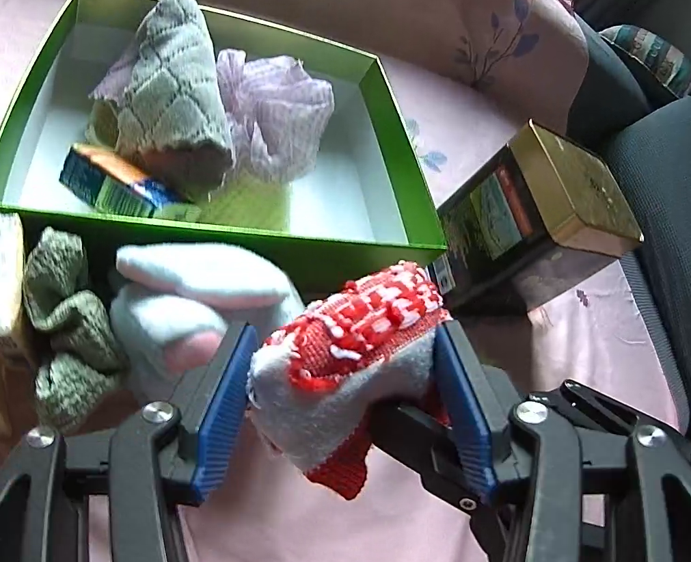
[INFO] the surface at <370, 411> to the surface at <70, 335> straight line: 128 mm
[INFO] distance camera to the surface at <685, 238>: 649 mm
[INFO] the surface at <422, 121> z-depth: 465 mm
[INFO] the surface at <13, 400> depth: 162 mm
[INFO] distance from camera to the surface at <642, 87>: 838 mm
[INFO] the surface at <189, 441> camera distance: 75 mm
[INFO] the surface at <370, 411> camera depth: 111 mm
